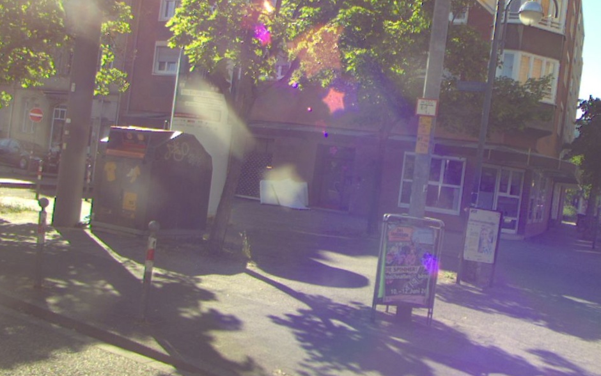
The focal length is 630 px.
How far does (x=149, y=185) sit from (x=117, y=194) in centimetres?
71

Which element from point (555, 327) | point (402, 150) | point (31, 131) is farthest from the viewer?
point (31, 131)

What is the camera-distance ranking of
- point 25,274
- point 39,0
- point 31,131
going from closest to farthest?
point 25,274, point 39,0, point 31,131

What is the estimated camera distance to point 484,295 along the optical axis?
970cm

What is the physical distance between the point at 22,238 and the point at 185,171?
2690mm

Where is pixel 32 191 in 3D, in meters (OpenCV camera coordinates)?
(-8.18, 0.11, 20.20)

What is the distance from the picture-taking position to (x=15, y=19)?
12.0m

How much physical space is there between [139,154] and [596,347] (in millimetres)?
7603

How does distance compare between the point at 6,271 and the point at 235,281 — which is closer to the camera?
the point at 6,271

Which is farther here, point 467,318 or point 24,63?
point 24,63

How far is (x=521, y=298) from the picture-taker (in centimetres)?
998

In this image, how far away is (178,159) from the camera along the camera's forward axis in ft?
35.8

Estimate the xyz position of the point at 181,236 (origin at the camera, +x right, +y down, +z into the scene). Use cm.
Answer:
(-205, 81, 1121)

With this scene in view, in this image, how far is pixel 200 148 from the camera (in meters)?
11.4

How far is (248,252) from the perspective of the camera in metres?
10.1

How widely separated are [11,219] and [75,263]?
14.3 ft

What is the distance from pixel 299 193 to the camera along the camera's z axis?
2743 centimetres

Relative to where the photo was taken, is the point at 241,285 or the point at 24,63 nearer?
the point at 241,285

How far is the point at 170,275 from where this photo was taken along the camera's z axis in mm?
8360

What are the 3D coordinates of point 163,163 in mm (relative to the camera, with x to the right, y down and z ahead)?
(-2219, -386, 10632)

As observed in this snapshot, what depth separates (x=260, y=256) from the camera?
10.8m

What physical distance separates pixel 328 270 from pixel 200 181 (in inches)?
116

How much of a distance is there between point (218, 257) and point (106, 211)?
91.2 inches
